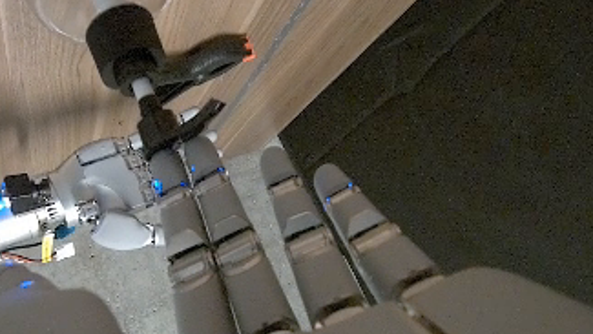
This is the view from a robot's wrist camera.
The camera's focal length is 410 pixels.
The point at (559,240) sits 67.0 cm from the camera.
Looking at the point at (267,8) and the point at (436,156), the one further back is the point at (436,156).
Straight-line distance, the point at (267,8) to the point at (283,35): 8.4 cm.
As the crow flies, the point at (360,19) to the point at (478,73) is 19.5 cm.
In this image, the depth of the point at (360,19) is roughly 70.8 cm.
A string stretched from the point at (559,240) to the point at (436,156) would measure 21.4 cm.
